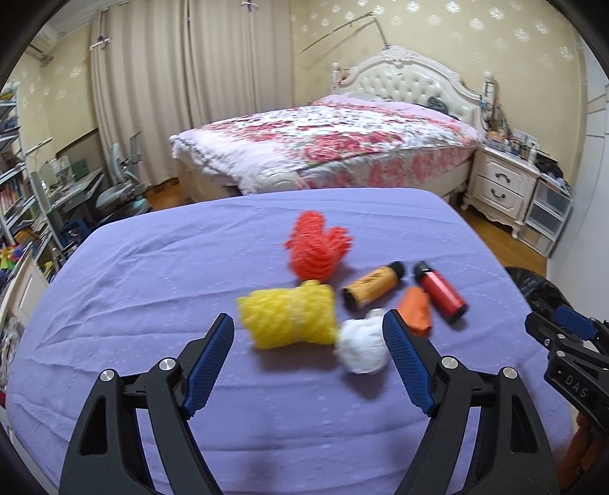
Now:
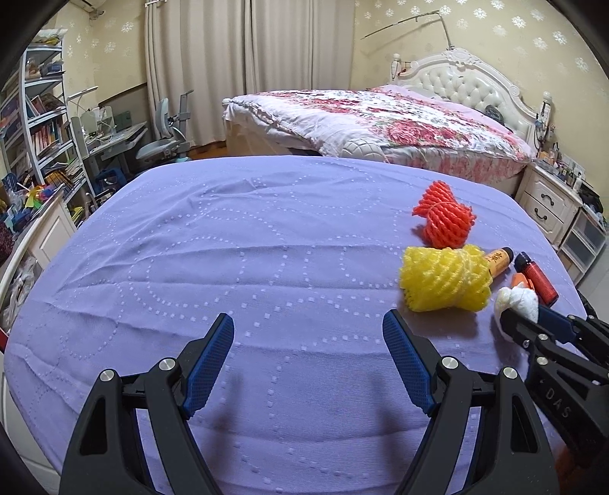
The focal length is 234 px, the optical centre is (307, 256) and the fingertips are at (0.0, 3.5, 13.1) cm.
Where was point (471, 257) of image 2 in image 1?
[303, 296]
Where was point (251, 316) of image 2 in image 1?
[148, 358]
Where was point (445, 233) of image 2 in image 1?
[303, 267]
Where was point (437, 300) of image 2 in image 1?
[270, 340]
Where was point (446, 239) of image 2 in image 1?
[306, 273]
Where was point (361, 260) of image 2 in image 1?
[231, 303]
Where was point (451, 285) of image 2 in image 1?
[281, 325]
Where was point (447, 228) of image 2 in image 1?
[304, 262]
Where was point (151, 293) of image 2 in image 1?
[93, 345]
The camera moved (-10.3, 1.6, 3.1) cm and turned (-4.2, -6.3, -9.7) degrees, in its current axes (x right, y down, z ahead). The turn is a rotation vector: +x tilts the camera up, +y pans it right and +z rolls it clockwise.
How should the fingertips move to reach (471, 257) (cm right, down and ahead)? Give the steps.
In image 1: (303, 296)
Lens distortion: too large to triangulate
Depth ≈ 13.4 cm
Right of the camera ≈ 11.4 cm
Down from the camera ≈ 0.1 cm
Offset = (right, down, depth) - fingertips = (11.4, 0.1, 13.4) - (0.0, 3.5, 13.1) = (11.4, -3.4, 0.3) cm
If I closed now, would that point be between the fingertips? no
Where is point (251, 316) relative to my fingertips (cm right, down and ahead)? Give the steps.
In image 1: (148, 358)
Lens distortion: too large to triangulate
Depth ≈ 15.7 cm
Right of the camera ≈ -4.0 cm
Down from the camera ≈ 4.2 cm
Offset = (right, down, depth) - fingertips = (-4.0, 4.2, 15.7) - (0.0, 3.5, 13.1) = (-4.0, 0.7, 2.6) cm
If I closed now, would that point be between the fingertips? no
